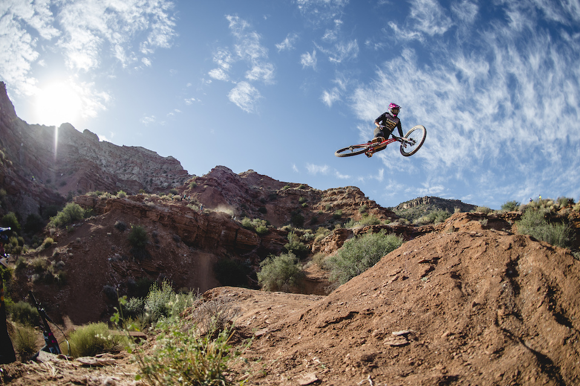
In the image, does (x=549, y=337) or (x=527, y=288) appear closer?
(x=549, y=337)

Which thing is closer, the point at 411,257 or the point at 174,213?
the point at 411,257

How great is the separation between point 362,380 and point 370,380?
11 centimetres

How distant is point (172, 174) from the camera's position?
215ft

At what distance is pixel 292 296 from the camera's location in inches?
386

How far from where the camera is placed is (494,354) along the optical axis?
3886 mm

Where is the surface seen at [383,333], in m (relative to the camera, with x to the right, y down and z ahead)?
(1.55, 2.32, 4.93)

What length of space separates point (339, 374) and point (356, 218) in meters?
38.4

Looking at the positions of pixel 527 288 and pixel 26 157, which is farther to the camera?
pixel 26 157

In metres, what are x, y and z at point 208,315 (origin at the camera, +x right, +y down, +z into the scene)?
(-1.97, 2.98, 7.33)

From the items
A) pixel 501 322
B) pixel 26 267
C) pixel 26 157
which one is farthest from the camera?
pixel 26 157

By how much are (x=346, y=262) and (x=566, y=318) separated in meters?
11.7

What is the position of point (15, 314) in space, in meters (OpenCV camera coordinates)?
(-12.76, 5.66, 14.32)

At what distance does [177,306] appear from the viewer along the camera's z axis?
29.2ft

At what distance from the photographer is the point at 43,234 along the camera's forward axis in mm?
25959

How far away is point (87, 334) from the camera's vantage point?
23.0 feet

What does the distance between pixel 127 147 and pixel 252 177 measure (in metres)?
28.5

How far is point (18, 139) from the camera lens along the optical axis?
43.8 meters

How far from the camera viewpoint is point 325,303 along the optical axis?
6.58 metres

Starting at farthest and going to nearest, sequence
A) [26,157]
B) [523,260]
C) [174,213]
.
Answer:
1. [26,157]
2. [174,213]
3. [523,260]

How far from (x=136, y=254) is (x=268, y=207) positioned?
32898mm

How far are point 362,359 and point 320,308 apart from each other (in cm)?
201

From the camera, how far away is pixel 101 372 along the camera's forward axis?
13.0ft
